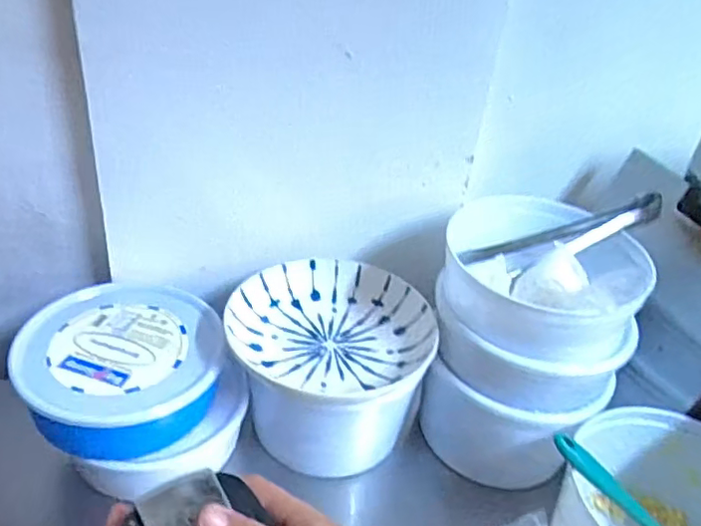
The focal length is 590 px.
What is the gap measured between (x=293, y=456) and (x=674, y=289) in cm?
47.4

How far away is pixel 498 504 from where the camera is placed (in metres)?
0.670

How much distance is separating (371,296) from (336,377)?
0.430 ft

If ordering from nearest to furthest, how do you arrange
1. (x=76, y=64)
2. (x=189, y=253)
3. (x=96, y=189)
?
(x=76, y=64) < (x=96, y=189) < (x=189, y=253)

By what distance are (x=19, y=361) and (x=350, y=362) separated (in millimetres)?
331

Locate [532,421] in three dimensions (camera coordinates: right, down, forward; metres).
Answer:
(0.185, 0.162, 0.614)

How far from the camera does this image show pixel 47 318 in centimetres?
63.3

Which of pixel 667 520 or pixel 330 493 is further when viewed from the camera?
pixel 330 493

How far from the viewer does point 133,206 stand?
2.163ft

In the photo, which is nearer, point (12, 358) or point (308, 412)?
point (12, 358)

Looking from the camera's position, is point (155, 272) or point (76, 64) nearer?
point (76, 64)

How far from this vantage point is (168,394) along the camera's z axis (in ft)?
1.880

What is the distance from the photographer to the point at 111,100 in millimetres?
602

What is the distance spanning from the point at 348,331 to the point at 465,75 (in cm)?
31.3

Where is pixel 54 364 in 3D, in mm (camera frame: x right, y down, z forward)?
(-295, 101, 581)

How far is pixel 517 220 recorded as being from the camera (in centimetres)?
70.4

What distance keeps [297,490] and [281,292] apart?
0.838ft

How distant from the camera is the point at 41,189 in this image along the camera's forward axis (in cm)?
67.2

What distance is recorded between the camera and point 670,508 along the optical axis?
660mm

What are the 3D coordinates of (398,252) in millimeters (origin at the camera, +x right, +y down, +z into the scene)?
(57, -12, 712)

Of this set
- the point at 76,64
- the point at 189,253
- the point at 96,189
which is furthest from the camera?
the point at 189,253

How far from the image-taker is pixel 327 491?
2.461 feet

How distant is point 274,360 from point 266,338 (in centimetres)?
3.3
